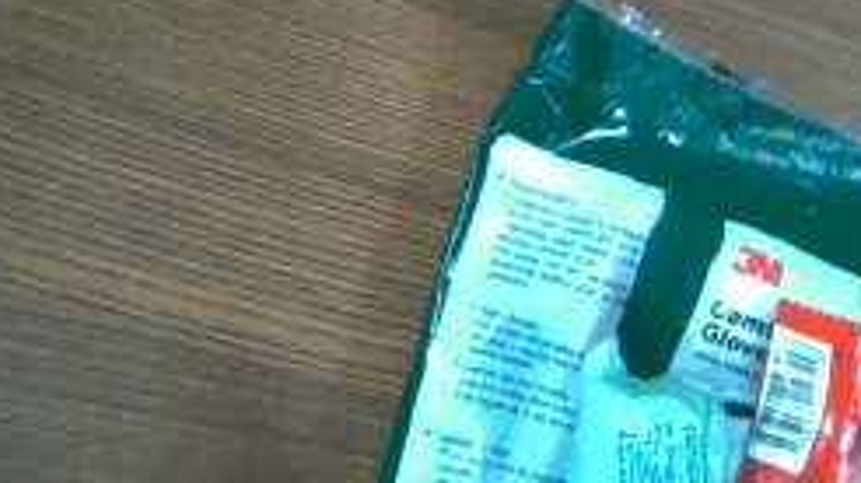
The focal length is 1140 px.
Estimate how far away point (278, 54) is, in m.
0.300
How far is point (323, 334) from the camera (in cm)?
29.8
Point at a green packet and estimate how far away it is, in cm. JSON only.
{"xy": [670, 208], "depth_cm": 31.3}
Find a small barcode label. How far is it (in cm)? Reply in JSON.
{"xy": [796, 386], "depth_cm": 27.9}
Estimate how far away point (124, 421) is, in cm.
28.2
